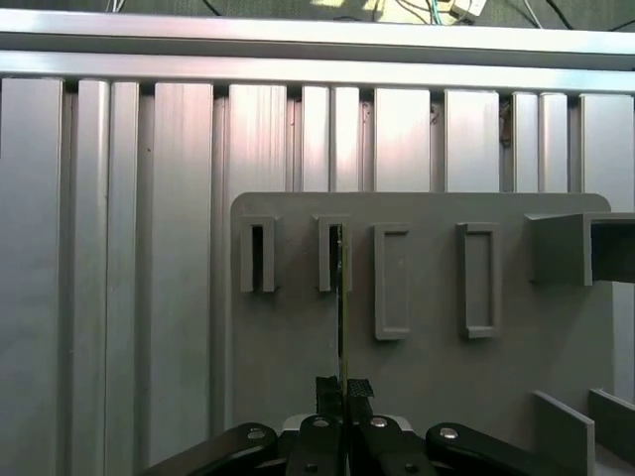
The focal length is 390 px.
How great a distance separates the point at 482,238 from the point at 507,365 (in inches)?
2.78

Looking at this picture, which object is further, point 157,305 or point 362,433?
point 157,305

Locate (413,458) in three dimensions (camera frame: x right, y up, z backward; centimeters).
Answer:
(2.3, -5.0, -9.1)

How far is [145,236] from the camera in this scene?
0.210 m

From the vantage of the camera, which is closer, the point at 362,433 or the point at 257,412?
the point at 362,433

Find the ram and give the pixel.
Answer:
[342,298]

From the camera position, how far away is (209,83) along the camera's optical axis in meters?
0.213

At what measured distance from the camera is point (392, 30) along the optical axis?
216mm

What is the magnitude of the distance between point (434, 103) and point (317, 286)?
0.400ft

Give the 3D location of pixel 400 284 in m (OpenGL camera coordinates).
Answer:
(0.043, -0.020, -0.199)

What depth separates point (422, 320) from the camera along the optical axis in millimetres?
207

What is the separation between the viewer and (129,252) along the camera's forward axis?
208 millimetres

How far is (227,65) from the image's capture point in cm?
21.3

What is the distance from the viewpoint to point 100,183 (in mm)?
208

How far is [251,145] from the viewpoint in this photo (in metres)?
0.212

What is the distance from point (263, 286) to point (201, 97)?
109mm

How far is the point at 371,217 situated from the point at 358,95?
0.228ft
